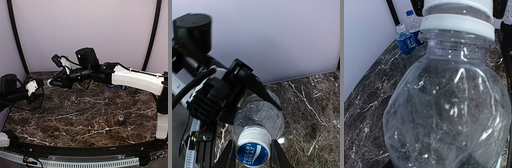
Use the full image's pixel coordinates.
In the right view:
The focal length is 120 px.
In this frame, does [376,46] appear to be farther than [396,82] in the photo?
Yes

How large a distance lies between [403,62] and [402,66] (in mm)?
38

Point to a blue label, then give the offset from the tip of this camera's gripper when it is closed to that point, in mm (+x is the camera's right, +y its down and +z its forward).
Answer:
(405,42), offset (-85, -207, 323)

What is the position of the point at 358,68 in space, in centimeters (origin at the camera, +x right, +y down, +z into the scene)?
(-40.2, -9.0, 60.9)

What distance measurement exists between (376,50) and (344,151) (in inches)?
24.25

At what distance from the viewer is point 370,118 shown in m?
0.41

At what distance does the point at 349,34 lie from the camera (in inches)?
20.44

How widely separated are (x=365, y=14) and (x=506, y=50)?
0.81m

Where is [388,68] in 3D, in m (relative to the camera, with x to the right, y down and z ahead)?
(-0.208, -0.083, 0.602)

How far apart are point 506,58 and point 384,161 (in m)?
0.61

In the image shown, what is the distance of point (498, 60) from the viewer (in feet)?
1.50

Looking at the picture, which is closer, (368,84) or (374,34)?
(368,84)

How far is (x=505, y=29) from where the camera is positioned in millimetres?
431

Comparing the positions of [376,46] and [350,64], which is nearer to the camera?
[350,64]

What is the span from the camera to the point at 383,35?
764 mm

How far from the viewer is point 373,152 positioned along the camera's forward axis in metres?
0.32

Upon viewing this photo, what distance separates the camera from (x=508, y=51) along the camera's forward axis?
18.35 inches

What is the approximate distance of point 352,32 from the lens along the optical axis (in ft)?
1.75
